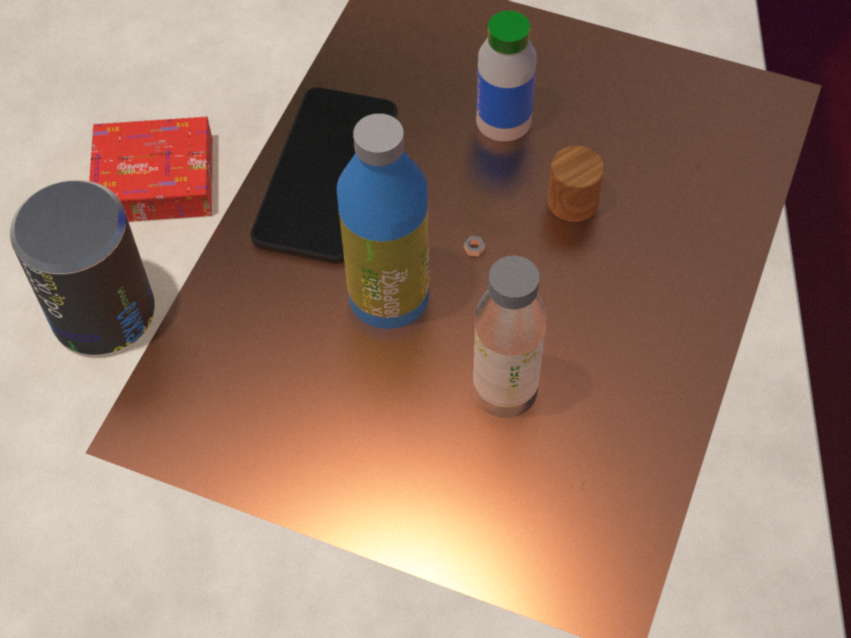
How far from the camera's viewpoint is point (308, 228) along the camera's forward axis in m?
0.978

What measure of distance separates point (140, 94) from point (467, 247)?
29.8 centimetres

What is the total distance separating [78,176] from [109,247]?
0.621 ft

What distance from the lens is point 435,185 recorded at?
1008mm

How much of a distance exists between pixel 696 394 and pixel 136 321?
385mm

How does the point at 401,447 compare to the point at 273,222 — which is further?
the point at 273,222

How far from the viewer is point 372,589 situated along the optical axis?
2.762ft

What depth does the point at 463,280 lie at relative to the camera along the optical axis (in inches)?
37.91

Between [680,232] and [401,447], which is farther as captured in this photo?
[680,232]

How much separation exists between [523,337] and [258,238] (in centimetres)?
24.8

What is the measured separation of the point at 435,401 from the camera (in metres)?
0.911

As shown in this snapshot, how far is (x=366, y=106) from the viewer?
1039 millimetres

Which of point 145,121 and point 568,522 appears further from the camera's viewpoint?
point 145,121

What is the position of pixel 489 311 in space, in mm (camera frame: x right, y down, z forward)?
(39, -4, 816)

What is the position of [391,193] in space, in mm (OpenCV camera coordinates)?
(-21, -77, 825)

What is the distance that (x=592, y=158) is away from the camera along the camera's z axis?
966mm

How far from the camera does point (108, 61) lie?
1.079m
